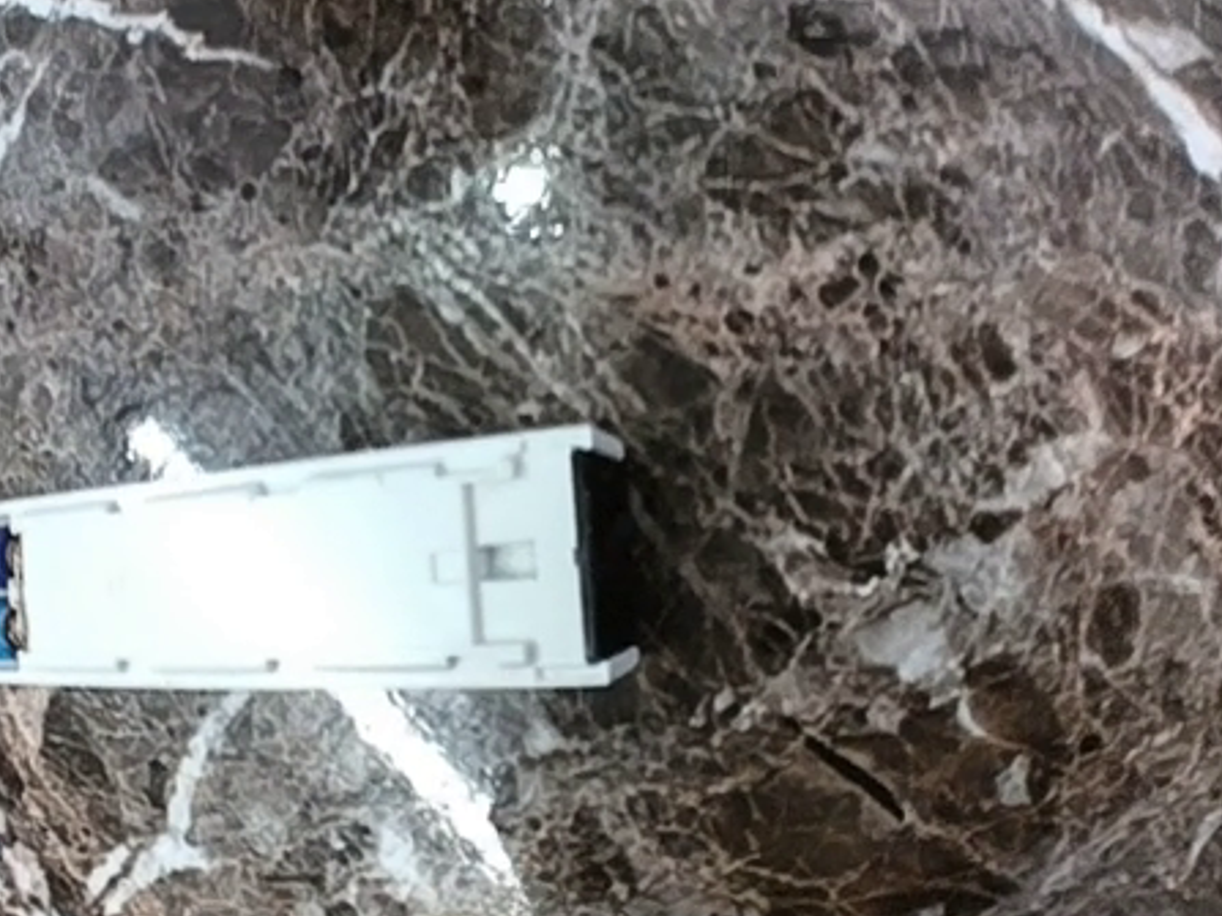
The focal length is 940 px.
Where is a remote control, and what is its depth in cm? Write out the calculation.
Pixel: (239, 572)
Endpoints: (221, 473), (246, 688)
Apparent size = sqrt((246 - 221)**2 + (688 - 473)**2) = 216 px
True size ~ 2.8 cm
Distance from the camera = focal length * true size / apparent size = 940 * 2.8 / 216 = 12.2 cm
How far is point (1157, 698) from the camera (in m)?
0.10
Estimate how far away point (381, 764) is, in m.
0.14
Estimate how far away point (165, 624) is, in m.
0.12
